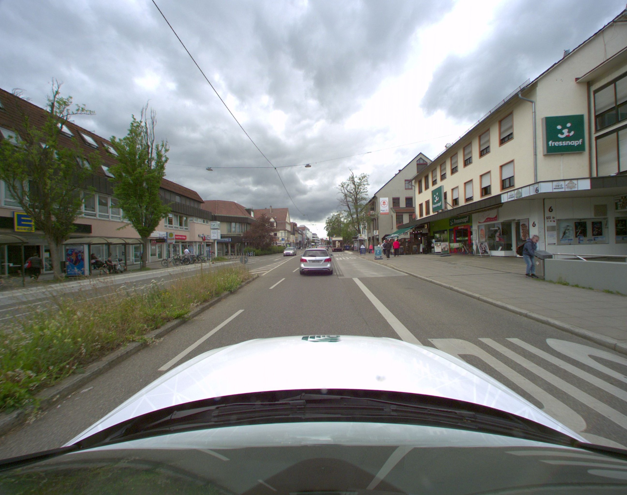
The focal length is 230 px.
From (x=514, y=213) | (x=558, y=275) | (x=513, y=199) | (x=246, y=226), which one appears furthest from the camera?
(x=246, y=226)

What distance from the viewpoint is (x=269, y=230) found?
4674 cm

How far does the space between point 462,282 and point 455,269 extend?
3.87m

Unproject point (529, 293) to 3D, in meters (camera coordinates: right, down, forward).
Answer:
(5.68, 1.21, 6.08)

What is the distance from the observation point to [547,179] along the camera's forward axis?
12701 millimetres

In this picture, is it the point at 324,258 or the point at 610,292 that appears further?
the point at 324,258

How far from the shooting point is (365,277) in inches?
440

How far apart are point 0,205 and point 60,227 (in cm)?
536

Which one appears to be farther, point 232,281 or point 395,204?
point 395,204

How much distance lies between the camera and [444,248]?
1925 centimetres

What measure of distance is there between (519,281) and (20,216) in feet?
93.0

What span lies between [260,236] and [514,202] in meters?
41.2

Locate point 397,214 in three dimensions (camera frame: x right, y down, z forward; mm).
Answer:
(14715, -5613, 40793)

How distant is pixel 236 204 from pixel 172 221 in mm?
14278

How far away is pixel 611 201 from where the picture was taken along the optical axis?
12183mm

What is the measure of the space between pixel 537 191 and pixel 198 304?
14412 millimetres

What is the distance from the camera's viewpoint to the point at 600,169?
12.1 m

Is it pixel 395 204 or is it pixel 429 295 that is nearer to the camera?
pixel 429 295

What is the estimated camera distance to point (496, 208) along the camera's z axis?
15.5m

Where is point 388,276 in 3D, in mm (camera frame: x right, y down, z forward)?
(3548, 1363, 10995)

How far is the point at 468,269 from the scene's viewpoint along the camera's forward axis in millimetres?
11086

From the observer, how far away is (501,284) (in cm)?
746

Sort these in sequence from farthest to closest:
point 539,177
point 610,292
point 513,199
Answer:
point 539,177 → point 513,199 → point 610,292
